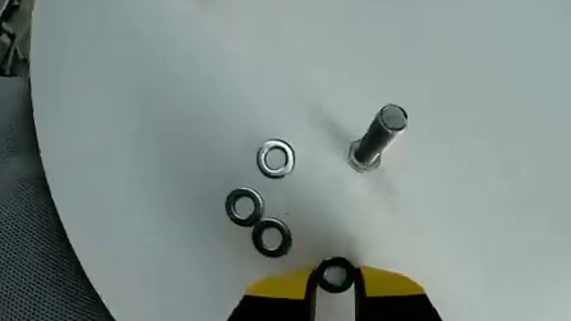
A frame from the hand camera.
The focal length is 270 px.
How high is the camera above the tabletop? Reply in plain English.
The camera is at 13.2 cm.
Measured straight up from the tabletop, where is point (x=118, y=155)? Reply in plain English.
Its height is 0.0 cm.
